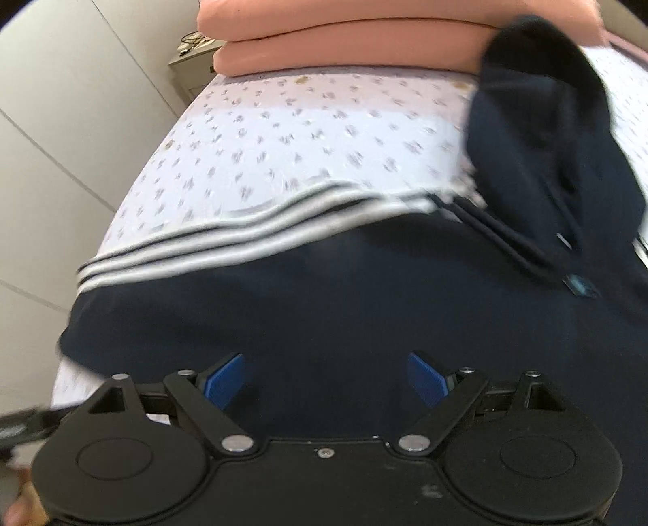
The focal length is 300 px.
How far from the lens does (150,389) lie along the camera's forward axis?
0.257 feet

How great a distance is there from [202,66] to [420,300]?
3.747 feet

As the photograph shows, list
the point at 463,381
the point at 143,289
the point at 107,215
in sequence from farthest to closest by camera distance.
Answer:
1. the point at 107,215
2. the point at 143,289
3. the point at 463,381

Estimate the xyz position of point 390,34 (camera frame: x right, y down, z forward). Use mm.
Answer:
(78, -325, 289)

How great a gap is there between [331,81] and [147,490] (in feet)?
1.339

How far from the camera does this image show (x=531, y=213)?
19.2cm

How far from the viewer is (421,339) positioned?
185mm

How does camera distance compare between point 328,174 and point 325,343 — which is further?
point 328,174

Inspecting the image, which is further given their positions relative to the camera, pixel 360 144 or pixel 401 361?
pixel 360 144

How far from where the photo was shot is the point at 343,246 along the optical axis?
0.219m

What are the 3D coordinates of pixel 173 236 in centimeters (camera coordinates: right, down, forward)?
(-15.7, -4.5, 26.9)

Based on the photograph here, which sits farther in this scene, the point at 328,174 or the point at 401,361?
the point at 328,174

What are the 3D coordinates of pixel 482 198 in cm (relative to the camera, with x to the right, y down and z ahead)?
(12.4, -6.8, 21.6)

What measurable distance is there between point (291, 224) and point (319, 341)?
0.333ft

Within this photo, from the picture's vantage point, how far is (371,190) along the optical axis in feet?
0.783

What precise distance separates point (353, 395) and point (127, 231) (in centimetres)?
30.7

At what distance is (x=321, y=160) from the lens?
26.5cm

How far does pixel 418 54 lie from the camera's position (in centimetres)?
29.9

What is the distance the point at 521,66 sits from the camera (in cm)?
21.1

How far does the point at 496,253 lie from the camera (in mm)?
195

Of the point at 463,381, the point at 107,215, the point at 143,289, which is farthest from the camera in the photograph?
the point at 107,215

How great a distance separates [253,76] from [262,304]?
1.216ft

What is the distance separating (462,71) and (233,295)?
0.386 metres
